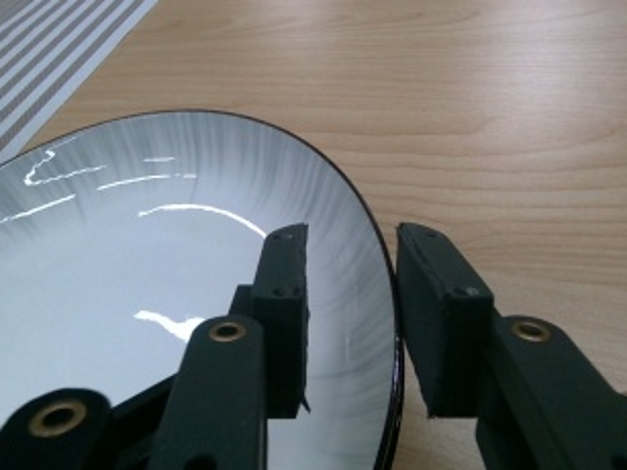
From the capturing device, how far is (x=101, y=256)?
175mm

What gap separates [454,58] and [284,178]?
14.4 centimetres

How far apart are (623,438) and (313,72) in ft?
0.788

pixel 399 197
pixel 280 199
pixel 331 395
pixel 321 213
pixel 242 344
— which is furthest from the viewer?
pixel 399 197

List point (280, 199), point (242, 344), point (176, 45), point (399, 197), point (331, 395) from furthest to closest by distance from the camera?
point (176, 45) → point (399, 197) → point (280, 199) → point (331, 395) → point (242, 344)

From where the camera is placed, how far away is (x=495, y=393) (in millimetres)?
68

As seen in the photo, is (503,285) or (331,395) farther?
(503,285)

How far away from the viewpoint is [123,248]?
6.89 inches

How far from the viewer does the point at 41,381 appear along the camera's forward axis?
6.03 inches

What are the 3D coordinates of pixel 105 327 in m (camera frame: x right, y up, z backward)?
(-0.077, -0.034, -0.163)

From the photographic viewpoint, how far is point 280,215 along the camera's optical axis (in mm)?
160

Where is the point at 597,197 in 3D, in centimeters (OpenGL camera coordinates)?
(10.9, 1.5, -16.8)

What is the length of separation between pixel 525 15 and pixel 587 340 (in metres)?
0.199

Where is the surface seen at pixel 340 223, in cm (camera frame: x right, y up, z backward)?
(0.8, 0.3, -12.6)

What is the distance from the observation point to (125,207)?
0.177 metres

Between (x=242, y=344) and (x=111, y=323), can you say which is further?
(x=111, y=323)

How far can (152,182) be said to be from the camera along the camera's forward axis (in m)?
0.175

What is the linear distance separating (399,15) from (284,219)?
7.45 inches

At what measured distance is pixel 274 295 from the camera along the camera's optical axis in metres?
0.073

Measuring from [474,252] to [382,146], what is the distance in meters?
0.070

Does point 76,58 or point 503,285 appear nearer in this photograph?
point 503,285

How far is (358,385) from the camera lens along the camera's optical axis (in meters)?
0.100

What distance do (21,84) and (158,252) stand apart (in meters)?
0.236
